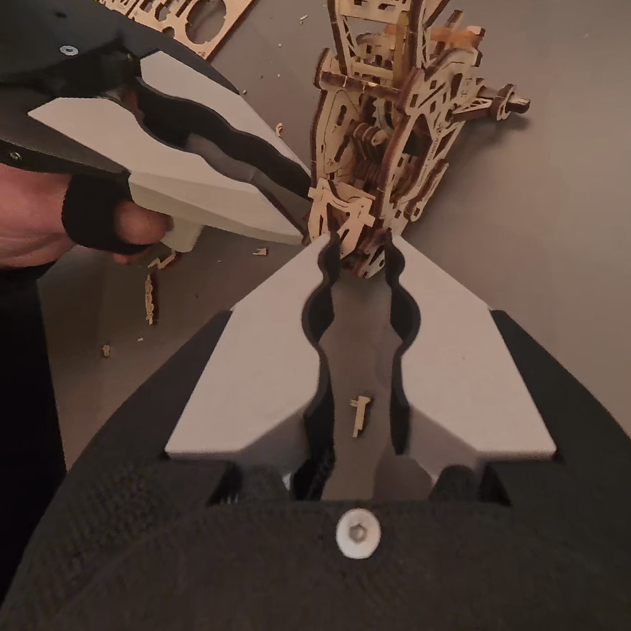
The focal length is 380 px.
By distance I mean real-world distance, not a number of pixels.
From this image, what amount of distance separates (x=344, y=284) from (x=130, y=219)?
9.4 cm

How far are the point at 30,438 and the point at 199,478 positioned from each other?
0.270 metres

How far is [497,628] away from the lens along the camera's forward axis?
0.044 m

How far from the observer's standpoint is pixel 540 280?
128 millimetres

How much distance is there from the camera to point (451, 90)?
0.119 meters

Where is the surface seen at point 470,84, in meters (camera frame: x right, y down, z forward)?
(0.056, -0.084, 0.121)

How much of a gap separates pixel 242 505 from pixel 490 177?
0.470 feet

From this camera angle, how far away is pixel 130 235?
0.169m

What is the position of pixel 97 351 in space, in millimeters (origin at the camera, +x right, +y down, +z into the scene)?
(-139, 20, 271)

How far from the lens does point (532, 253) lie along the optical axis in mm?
130

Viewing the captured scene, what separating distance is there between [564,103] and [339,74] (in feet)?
0.292

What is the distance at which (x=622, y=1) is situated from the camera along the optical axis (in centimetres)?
11.9

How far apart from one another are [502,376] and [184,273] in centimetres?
20.1

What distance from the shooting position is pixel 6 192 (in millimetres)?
168

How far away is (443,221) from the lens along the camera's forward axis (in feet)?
0.494

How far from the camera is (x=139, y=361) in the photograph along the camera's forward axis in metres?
0.246

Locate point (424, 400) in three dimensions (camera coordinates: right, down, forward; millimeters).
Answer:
(21, 16, 72)

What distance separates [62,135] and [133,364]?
14.5 centimetres
